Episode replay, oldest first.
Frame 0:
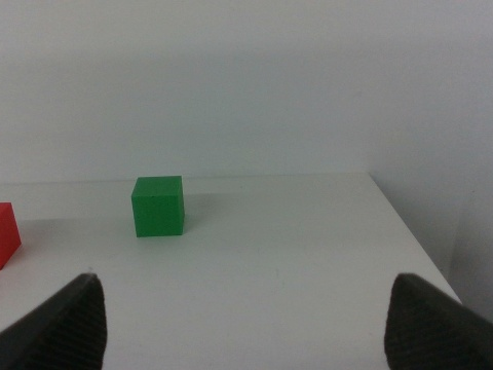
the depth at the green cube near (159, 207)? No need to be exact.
0.49 metres.

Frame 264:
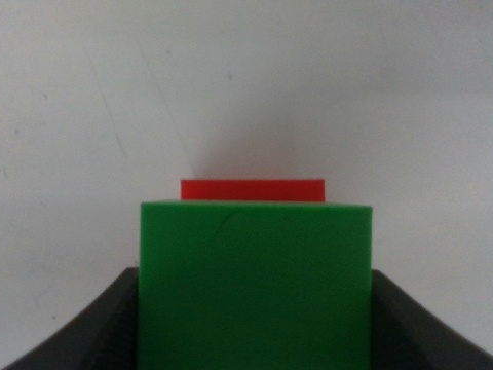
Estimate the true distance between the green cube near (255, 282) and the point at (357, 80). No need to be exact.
0.14 metres.

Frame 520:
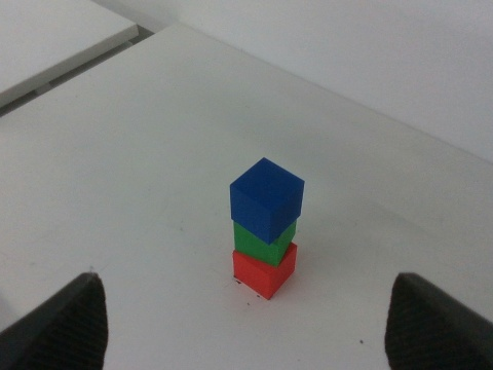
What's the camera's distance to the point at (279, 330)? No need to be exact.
0.50 metres.

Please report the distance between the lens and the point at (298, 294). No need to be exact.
0.52 metres.

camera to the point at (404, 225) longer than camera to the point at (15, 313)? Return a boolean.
True

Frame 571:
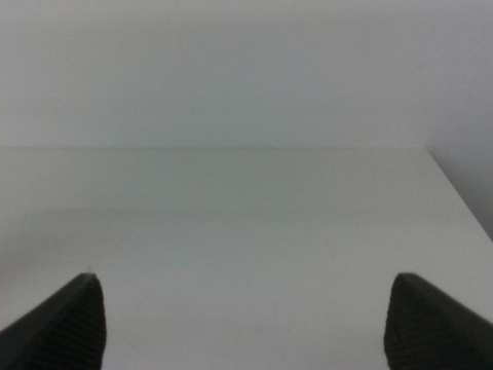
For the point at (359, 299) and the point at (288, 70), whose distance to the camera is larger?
The point at (288, 70).

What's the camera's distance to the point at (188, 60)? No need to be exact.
0.60 metres.

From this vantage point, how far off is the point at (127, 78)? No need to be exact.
0.60 metres.

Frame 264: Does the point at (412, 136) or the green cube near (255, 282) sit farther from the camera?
The point at (412, 136).

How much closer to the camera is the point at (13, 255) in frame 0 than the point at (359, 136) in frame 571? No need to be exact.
0.17 metres.

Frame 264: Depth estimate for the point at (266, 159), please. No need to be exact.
0.21 metres.

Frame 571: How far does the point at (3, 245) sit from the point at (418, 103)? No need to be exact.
0.52 metres.

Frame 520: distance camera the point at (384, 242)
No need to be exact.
0.57 metres.

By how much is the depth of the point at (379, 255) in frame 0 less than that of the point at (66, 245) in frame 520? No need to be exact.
0.08 metres.

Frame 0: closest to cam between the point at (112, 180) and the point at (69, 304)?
The point at (69, 304).

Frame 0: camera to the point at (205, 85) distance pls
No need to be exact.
0.61 metres.

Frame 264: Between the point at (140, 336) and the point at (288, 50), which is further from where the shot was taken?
The point at (288, 50).

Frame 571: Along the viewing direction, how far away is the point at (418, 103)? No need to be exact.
0.62 metres.

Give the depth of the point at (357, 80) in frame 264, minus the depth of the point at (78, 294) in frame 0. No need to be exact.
0.12 metres.

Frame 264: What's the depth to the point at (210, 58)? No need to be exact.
0.21 metres.

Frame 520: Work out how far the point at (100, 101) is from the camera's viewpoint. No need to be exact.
0.74 metres.

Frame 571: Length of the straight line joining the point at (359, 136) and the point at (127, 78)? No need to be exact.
0.32 metres.

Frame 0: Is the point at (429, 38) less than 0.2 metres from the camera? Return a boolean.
False

